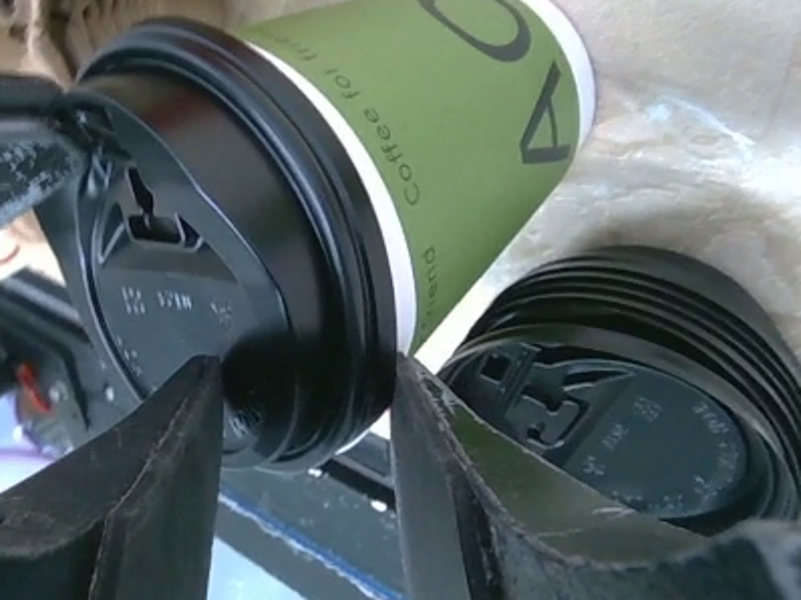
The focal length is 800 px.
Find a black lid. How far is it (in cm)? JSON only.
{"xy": [232, 246], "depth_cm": 13.0}
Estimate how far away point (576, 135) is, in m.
0.195
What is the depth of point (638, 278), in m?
0.193
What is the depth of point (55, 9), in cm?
21.4
